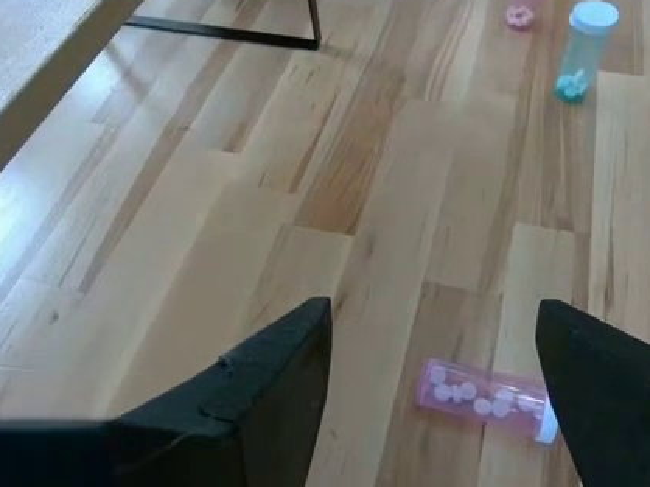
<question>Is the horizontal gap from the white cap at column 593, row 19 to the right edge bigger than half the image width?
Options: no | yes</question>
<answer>no</answer>
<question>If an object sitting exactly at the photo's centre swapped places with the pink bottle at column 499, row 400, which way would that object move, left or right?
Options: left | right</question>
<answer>right</answer>
